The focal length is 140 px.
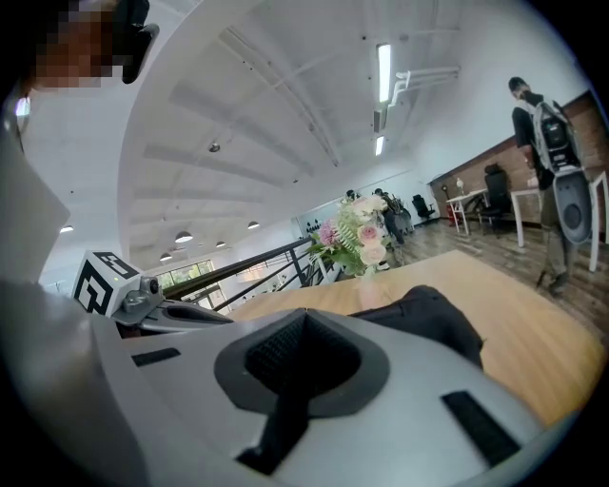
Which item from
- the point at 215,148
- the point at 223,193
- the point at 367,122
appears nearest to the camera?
the point at 215,148

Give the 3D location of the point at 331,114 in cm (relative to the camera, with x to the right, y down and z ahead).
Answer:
(58.8, -290.1, 268.8)

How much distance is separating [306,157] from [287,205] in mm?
2541

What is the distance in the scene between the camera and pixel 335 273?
2877 millimetres

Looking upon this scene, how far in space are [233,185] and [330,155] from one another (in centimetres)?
350.8

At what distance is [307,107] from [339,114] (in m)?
0.973

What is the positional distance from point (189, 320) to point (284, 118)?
3.711m

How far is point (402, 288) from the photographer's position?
0.413 meters

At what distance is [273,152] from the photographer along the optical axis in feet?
11.856

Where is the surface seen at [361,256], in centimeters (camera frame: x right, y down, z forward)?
(9.3, 2.9, 23.5)

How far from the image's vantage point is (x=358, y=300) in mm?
465

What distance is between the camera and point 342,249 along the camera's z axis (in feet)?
0.982

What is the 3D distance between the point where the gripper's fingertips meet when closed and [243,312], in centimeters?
76.5

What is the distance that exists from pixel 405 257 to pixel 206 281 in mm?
3112

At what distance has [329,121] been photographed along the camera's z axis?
292.3 cm

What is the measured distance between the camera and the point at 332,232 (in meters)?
0.276

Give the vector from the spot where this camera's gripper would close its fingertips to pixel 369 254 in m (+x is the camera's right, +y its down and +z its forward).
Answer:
(0.112, -0.028, 0.119)

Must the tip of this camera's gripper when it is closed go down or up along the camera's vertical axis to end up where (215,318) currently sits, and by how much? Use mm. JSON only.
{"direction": "down", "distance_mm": 46}

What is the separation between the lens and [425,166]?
3519 millimetres

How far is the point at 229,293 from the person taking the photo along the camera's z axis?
20.707 ft

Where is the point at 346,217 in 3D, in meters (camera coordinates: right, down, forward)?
(0.075, -0.041, 0.258)

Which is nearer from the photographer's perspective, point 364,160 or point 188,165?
point 188,165

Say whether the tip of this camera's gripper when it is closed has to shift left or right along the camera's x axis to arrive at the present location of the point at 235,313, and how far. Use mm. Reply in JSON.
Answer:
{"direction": "left", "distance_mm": 393}

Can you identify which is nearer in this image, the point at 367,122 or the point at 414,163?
the point at 367,122

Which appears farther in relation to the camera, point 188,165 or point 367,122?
point 367,122

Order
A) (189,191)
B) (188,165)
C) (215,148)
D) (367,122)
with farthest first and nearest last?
1. (189,191)
2. (367,122)
3. (188,165)
4. (215,148)

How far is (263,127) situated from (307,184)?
11.797 feet
